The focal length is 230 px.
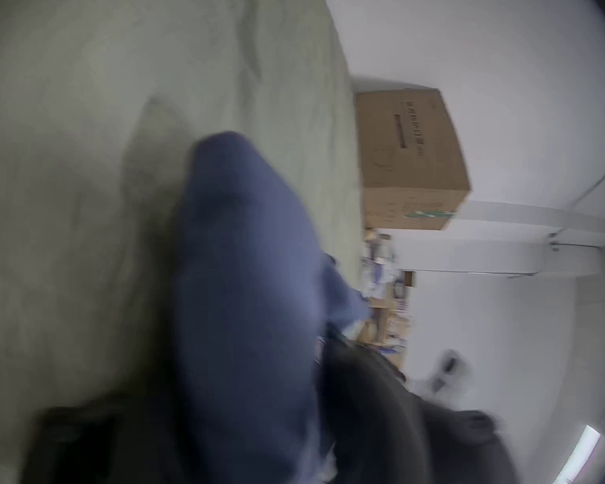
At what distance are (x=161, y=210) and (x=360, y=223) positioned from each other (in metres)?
0.82

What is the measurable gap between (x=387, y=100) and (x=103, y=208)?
1285 mm

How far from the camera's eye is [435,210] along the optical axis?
0.98 metres

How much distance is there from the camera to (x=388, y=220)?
1.21 meters

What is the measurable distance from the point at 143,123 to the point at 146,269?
5.3 centimetres

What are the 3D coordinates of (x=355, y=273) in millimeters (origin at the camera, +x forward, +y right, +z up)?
(709, 172, -101)

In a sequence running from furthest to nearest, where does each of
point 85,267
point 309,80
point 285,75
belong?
1. point 309,80
2. point 285,75
3. point 85,267

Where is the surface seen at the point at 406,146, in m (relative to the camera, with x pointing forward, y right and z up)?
(0.890, 0.472, 0.417)

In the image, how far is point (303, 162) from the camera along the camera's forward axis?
0.21m

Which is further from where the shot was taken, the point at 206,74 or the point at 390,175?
the point at 390,175

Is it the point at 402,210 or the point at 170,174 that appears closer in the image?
the point at 170,174

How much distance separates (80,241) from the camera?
0.04m

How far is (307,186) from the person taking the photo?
0.23 metres

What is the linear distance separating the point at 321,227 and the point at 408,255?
3.74m

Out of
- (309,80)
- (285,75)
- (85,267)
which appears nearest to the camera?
(85,267)

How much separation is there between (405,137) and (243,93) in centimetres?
101.4

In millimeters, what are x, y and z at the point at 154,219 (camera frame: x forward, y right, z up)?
(67, -52, 8)

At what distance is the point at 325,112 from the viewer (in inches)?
12.51

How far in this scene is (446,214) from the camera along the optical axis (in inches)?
39.30

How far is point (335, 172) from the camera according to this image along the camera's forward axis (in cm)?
36.7

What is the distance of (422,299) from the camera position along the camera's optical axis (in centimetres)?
358.5

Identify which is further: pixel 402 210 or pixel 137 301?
pixel 402 210

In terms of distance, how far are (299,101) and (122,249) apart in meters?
0.22
